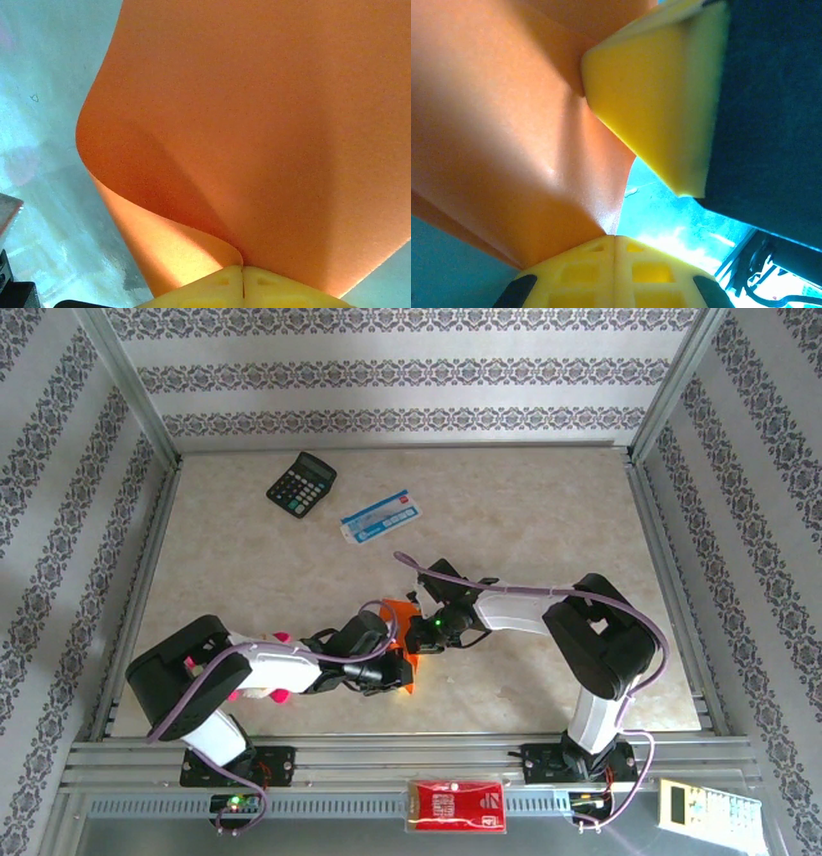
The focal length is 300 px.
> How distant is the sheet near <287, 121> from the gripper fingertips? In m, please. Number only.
0.054
